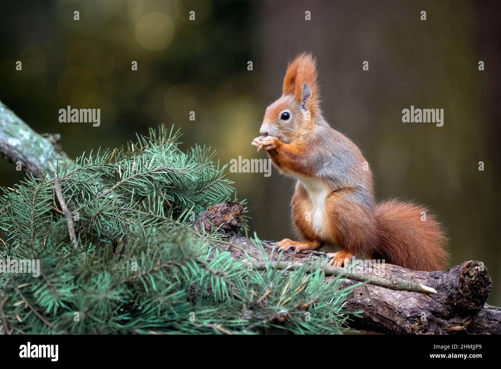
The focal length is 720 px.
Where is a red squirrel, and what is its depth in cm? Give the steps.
Location: (339, 185)
Edges: (273, 103), (423, 270)
Apparent size = √((423 − 273)² + (270 − 103)²) = 224 px
Actual size ≈ 24.1 cm
Distance from the camera = focal length × actual size ÷ apparent size = 720 × 24.1 ÷ 224 = 77.5 cm
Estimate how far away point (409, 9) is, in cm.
106.2
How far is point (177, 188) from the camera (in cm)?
73.2
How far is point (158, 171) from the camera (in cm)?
70.0
